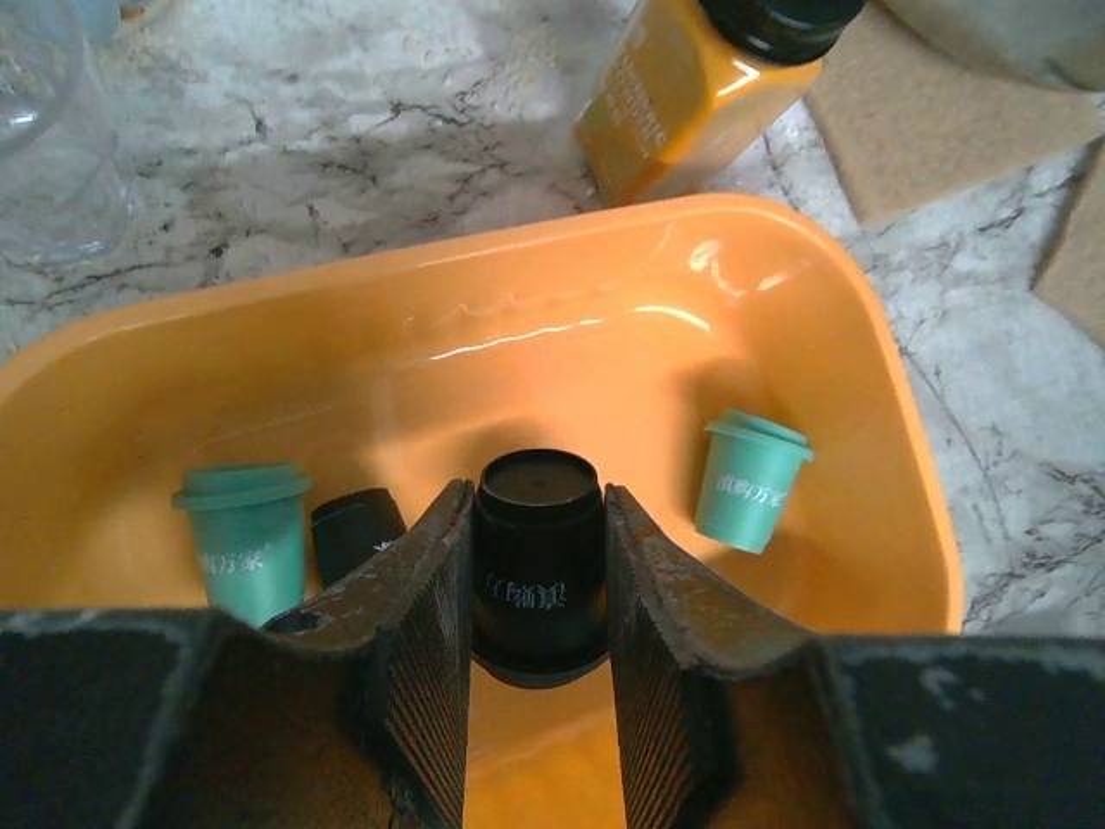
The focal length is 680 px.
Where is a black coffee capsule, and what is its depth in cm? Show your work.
Position in the image: (539, 565)
Opposite edges: (540, 449), (540, 686)
Apparent size = 686 - 449 = 237 px
True size: about 4.8 cm
Distance from the camera = focal length * true size / apparent size = 680 * 4.8 / 237 = 13.8 cm
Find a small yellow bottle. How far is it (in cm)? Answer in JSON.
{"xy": [703, 73], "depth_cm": 17.6}
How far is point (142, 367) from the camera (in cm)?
16.5
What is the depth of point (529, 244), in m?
0.173
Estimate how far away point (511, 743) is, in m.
0.217
